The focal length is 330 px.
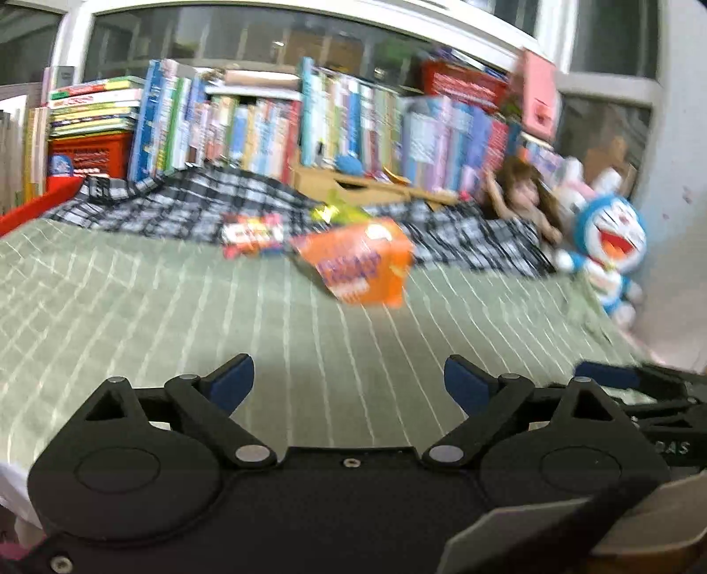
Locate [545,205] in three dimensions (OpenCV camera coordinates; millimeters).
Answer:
(436, -163, 633)

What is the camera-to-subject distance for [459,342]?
1.168 ft

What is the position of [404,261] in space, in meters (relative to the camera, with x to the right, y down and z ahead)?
(0.060, -0.018, 0.362)

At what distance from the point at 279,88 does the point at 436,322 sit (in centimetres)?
55.6

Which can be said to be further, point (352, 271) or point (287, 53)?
point (287, 53)

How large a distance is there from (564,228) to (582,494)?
2.424 feet

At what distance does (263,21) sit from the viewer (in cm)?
69.6

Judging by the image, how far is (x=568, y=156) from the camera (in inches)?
31.17

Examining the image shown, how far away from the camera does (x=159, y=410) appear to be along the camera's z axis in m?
0.079

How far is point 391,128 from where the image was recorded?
2.308 ft

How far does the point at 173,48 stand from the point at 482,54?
2.931ft

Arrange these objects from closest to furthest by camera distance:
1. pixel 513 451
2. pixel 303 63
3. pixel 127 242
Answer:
pixel 513 451
pixel 127 242
pixel 303 63

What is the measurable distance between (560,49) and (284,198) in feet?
3.193

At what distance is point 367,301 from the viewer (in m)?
0.380

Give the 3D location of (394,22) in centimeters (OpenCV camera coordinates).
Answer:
(11.5, -66.9, 66.9)

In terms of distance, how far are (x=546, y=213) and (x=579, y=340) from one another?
0.339 metres

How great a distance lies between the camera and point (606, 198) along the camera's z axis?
1.604ft

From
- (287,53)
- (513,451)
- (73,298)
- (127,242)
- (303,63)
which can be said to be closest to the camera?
(513,451)

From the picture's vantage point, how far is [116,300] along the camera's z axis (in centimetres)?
27.8

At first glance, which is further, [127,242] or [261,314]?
[127,242]

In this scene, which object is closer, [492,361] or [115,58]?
[492,361]

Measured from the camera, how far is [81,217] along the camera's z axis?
400 mm

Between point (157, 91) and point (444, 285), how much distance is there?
0.651m
